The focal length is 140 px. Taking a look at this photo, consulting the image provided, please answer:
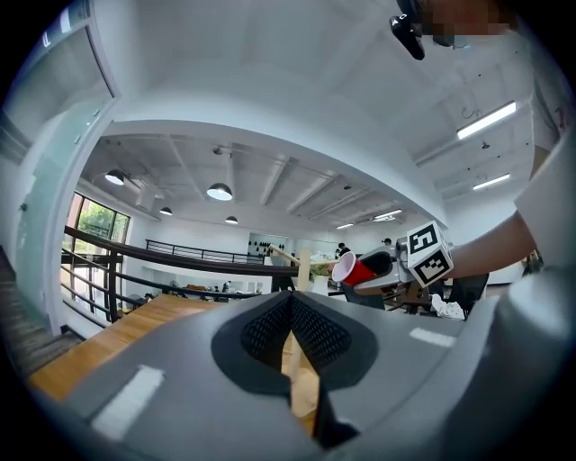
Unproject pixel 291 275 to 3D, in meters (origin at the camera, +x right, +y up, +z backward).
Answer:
(0.008, -0.393, -1.046)

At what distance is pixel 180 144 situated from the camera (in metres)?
2.57

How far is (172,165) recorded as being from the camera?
3277 mm

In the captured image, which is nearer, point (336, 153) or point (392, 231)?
point (336, 153)

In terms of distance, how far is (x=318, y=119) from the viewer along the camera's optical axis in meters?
1.42

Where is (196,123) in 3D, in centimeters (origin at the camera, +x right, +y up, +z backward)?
(-85.9, 94.2, -92.0)

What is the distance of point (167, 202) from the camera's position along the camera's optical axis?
505.1 centimetres

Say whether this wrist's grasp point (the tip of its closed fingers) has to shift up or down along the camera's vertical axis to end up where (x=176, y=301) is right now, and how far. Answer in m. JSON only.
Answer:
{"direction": "down", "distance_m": 0.339}

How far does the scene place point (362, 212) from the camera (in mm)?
5851

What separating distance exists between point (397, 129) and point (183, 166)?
18.115 feet

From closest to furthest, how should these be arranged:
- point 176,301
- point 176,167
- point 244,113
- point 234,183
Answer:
point 176,301 < point 244,113 < point 176,167 < point 234,183

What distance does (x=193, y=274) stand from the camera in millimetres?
5271

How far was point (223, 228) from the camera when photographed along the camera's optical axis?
20.014ft

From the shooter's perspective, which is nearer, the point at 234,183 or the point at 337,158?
the point at 337,158

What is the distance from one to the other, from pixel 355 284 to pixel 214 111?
66.04 inches

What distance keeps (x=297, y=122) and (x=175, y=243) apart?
23.065ft

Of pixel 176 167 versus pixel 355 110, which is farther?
pixel 176 167

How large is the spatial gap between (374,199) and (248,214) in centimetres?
557.3

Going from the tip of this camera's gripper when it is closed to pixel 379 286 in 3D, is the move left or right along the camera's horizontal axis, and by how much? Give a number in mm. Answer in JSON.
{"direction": "right", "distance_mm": 152}

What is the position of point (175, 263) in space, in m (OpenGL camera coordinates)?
(-0.783, -0.257, -0.751)

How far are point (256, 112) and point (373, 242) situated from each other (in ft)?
22.27

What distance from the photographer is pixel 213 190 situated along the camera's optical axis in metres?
2.33

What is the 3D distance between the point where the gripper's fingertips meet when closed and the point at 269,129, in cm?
144.5

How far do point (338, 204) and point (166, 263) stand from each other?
563.2 centimetres

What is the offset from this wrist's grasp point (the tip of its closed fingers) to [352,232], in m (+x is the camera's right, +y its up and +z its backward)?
(3.390, -0.313, -6.904)

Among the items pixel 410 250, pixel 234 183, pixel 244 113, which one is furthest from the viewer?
pixel 234 183

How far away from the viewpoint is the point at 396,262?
0.21 metres
